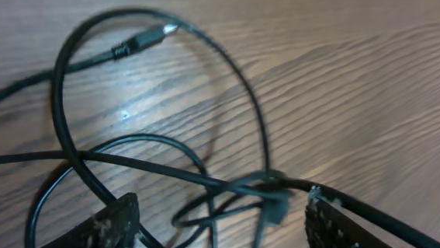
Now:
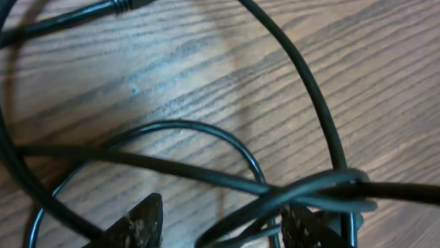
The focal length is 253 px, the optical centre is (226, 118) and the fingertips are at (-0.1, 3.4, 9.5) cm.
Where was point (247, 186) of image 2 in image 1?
[202, 180]
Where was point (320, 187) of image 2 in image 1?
[250, 181]
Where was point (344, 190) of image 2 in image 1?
[269, 184]
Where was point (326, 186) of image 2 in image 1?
[254, 180]
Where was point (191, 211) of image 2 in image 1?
[165, 206]
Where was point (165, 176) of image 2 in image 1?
[145, 180]
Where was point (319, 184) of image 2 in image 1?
[249, 179]
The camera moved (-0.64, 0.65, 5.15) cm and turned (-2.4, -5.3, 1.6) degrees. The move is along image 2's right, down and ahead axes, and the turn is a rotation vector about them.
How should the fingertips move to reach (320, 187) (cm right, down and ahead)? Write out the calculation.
Match in image 1: (250, 181)
Lens distortion: small
Without the rotation = (250, 181) rotated by (2.4, 5.3, -1.6) degrees = (275, 170)
Shift in x = 275 - 320 = -45 px
Pixels from centre = 275 - 226 = 49 px
Depth = (focal length * move right - pixels from centre * move ahead) / shift = (253 * (-0.64) - 49 * 5.15) / (-45) = (-161.92 - 252.35) / (-45) = -414.27 / (-45) = 9.2 cm
Right of the camera = (x - centre x) * depth / focal length = (320 - 226) * 9.2 / 253 = 3.4 cm
Down from the camera = (y - centre y) * depth / focal length = (187 - 118) * 9.2 / 253 = 2.5 cm
From the fingertips = (right, down, depth) - fingertips = (3.4, 2.5, 9.2) - (-0.1, 3.4, 9.5) = (3.5, -0.9, -0.3) cm
Is that point where the fingertips would close? maybe
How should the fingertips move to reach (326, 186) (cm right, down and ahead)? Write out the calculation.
Match in image 1: (254, 180)
Lens distortion: small
Without the rotation = (254, 180) rotated by (2.4, 5.3, -1.6) degrees = (279, 169)
Shift in x = 279 - 326 = -47 px
Pixels from centre = 279 - 226 = 53 px
Depth = (focal length * move right - pixels from centre * move ahead) / shift = (253 * (-0.64) - 53 * 5.15) / (-47) = (-161.92 - 272.95) / (-47) = -434.87 / (-47) = 9.3 cm
Right of the camera = (x - centre x) * depth / focal length = (326 - 226) * 9.3 / 253 = 3.7 cm
Down from the camera = (y - centre y) * depth / focal length = (186 - 118) * 9.3 / 253 = 2.5 cm
From the fingertips = (right, down, depth) - fingertips = (3.7, 2.5, 9.3) - (-0.1, 3.4, 9.5) = (3.8, -0.9, -0.2) cm
Is that point where the fingertips would close? maybe
